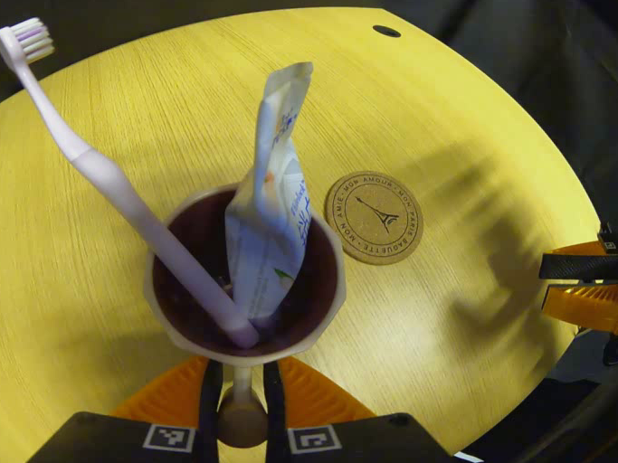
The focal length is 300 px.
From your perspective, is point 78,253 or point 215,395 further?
point 78,253

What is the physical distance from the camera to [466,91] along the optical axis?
37.4 centimetres

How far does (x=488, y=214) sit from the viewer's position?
0.941ft

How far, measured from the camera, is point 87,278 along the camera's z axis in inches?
7.27

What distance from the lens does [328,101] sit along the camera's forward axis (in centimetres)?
29.8

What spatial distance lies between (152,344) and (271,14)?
0.554 metres

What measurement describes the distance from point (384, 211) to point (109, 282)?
0.813 ft

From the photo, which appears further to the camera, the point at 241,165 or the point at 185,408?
the point at 241,165

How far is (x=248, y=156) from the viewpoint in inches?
9.98

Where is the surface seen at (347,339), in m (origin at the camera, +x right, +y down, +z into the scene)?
(0.033, 0.095, 0.213)

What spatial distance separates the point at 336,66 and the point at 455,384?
1.419ft

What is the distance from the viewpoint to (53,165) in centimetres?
20.9

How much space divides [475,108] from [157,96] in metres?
0.445

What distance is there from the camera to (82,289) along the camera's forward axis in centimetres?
18.0

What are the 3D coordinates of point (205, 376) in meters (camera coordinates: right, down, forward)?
(-0.041, 0.073, 0.107)

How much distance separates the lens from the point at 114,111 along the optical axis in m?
0.244

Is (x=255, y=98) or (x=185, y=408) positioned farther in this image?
(x=255, y=98)

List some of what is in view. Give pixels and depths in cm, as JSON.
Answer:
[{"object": "beige cup", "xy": [175, 328], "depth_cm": 9.5}, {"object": "white toothpaste tube", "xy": [269, 191], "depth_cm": 8.9}, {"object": "coaster", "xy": [374, 205], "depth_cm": 26.0}, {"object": "white toothbrush", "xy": [93, 164], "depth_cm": 6.8}]
